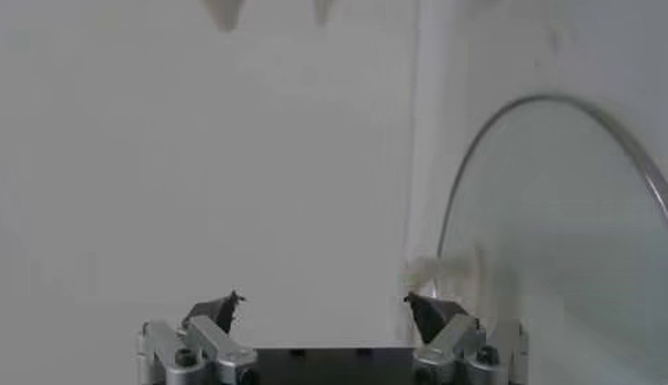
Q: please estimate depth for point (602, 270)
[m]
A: It's about 0.20 metres away.
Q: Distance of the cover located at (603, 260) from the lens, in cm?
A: It's 20 centimetres away.
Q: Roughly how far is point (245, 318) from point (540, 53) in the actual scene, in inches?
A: I get 17 inches.
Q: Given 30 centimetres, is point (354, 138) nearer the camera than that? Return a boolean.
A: false
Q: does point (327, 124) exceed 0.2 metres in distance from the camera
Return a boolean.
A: true
